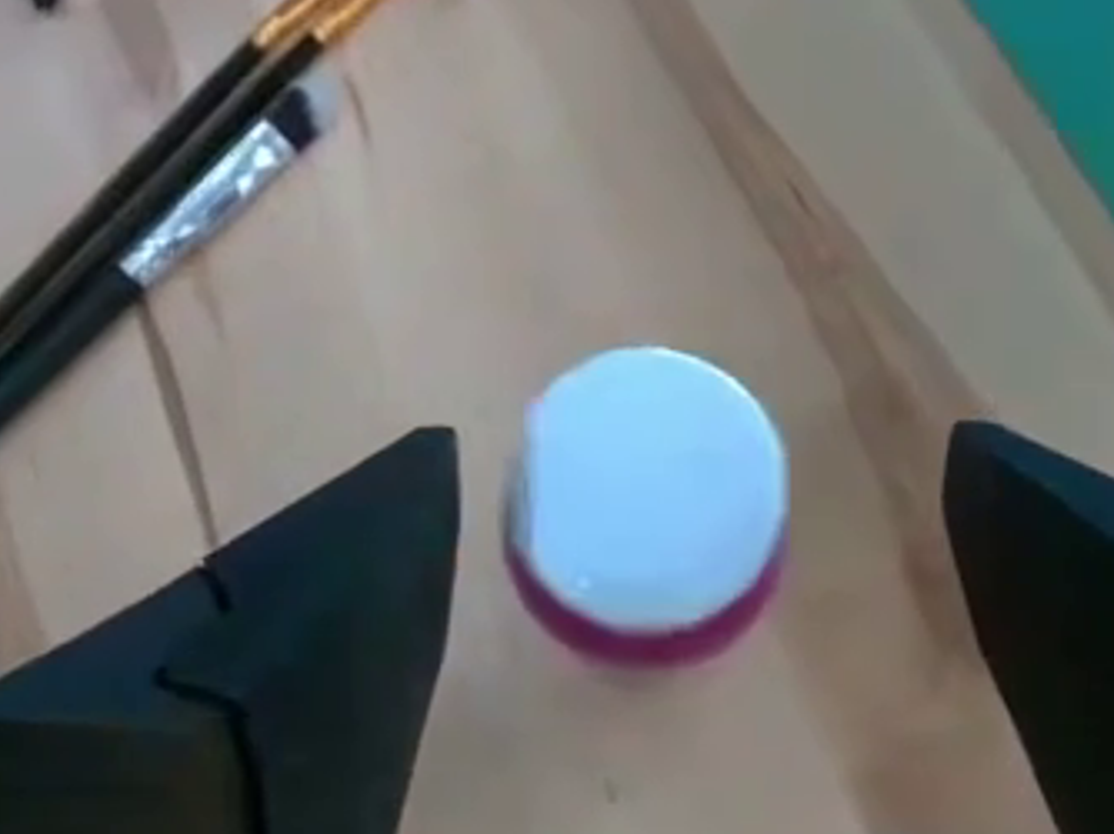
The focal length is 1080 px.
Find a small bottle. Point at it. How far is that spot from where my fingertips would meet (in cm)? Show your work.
Where the fingertips would meet: pixel (724, 478), depth: about 10.9 cm
Small bottle: pixel (648, 468), depth: about 9.8 cm
Forward = object depth - fingertip depth = 9.8 - 10.9 = -1.1 cm
Right of the fingertips: about -0.8 cm
Down from the fingertips: about -0.3 cm
Total distance = sqrt(forward^2 + right^2 + down^2) = sqrt((-1.1)^2 + (-0.8)^2 + (-0.3)^2) = 1.4 cm
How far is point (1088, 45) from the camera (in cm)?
19.8
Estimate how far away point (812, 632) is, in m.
0.187
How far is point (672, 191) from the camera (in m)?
0.218
